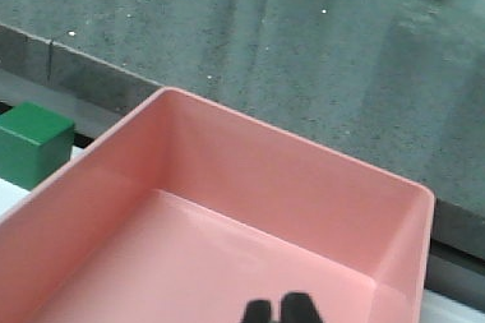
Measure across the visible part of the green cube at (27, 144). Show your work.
True size ≈ 6.9 cm
Opposite edges: (12, 183), (42, 107)
Size in pixels = √((42 − 12)² + (183 − 107)²) = 82 px
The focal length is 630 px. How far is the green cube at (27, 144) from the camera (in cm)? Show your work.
Depth = focal length × true size ÷ size in pixels = 630 × 6.9 ÷ 82 = 53.0 cm
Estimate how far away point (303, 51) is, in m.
0.700
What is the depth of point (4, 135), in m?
0.506
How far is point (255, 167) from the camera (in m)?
0.530
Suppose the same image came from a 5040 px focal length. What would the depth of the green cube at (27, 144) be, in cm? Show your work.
Depth = focal length × true size ÷ size in pixels = 5040 × 6.9 ÷ 82 = 424.1 cm
